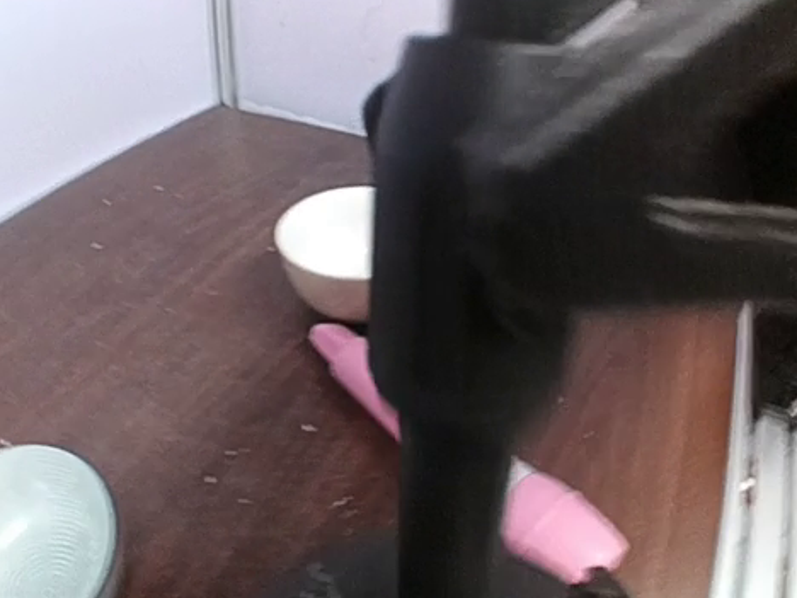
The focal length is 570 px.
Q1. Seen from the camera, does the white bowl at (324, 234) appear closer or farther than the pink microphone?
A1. Farther.

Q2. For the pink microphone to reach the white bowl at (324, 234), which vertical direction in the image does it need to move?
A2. Up.

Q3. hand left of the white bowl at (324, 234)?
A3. No.

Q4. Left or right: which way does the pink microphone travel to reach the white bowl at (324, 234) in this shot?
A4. Left.

